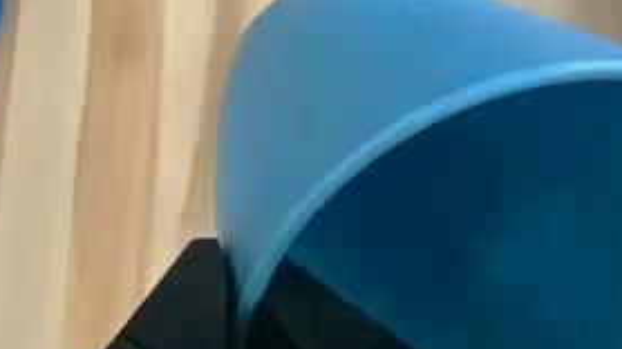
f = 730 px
Can you tell how far the spot at pixel (544, 318) is from the camera (inches)? ~5.6 inches
Does the spot at pixel (522, 303) lie farther from the camera than the spot at pixel (139, 70)? No
Estimate the camera's range to the spot at pixel (177, 325). Answer in inches. ~3.0 inches
Estimate the real-world distance between the spot at pixel (139, 70) and the spot at pixel (177, 325). Answer in inches. ~11.8 inches
Checking: how far is the spot at pixel (412, 256) from my camera right now (inches)? ~6.2 inches
